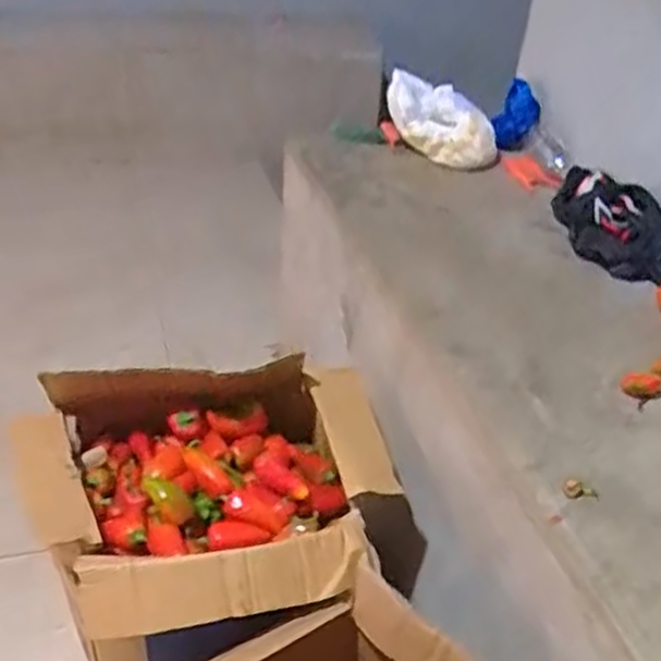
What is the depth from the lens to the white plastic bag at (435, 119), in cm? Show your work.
Edges: (387, 105), (495, 140)
Actual size parallel to the image plane ≈ 19.6 cm
Size in pixels = √((495 − 387)² + (140 − 105)²) = 114 px
Focal length ≈ 780 px
Depth = focal length × actual size ÷ size in pixels = 780 × 19.6 ÷ 114 = 134.1 cm
